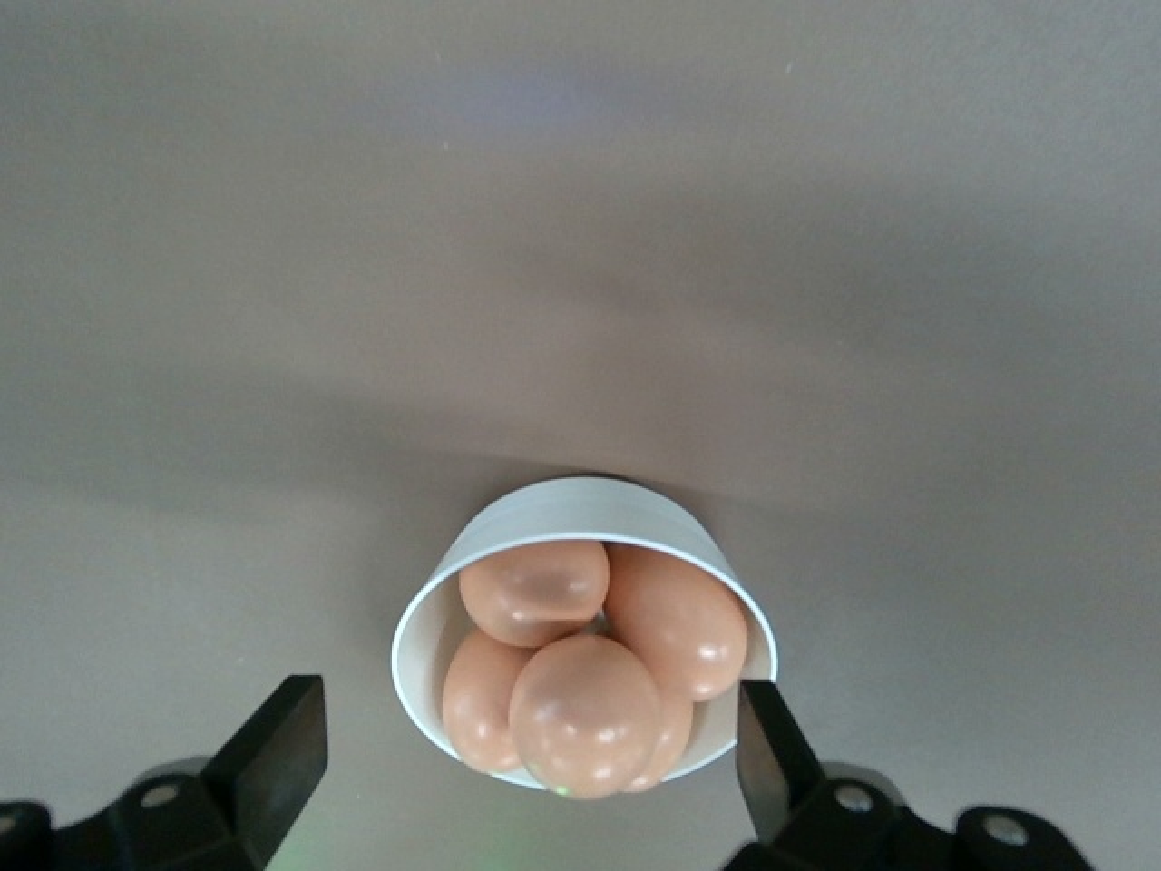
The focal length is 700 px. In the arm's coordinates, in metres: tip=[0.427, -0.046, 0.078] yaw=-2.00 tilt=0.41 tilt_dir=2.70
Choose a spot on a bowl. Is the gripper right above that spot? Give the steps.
Bowl: at (543, 518)
Spot straight below the gripper: (545, 586)
Gap right in the image ~ 0.000 m
Gap up in the image ~ 0.015 m
Image right, in the arm's axes = (cos(yaw), sin(yaw)) = (cos(-2.00), sin(-2.00)) = (-0.416, -0.909)
Image up, in the arm's axes = (-sin(yaw), cos(yaw)) = (0.909, -0.416)
Move = gap right * image right + gap up * image up = 0.000 * (-0.416, -0.909) + 0.015 * (0.909, -0.416) = (0.014, -0.006) m
Goal = tip + move = (0.427, -0.046) + (0.014, -0.006) = (0.441, -0.052) m
Length of the move = sqrt(0.014**2 + (-0.006)**2) = 0.015 m
Lined up (within 0.02 m)? 0.015 < 0.02, so yes
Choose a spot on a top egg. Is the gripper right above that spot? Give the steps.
Top egg: at (585, 712)
Spot straight below the gripper: (545, 586)
Gap right in the image ~ 0.011 m
Gap up in the image ~ -0.019 m
Image right, in the arm's axes = (cos(yaw), sin(yaw)) = (cos(-2.00), sin(-2.00)) = (-0.416, -0.909)
Image up, in the arm's axes = (-sin(yaw), cos(yaw)) = (0.909, -0.416)
Move = gap right * image right + gap up * image up = 0.011 * (-0.416, -0.909) + (-0.019) * (0.909, -0.416) = (-0.022, -0.002) m
Goal = tip + move = (0.427, -0.046) + (-0.022, -0.002) = (0.405, -0.048) m
Length of the move = sqrt((-0.022)**2 + (-0.002)**2) = 0.022 m
Lined up (within 0.02 m)? 0.022 >= 0.02, so no
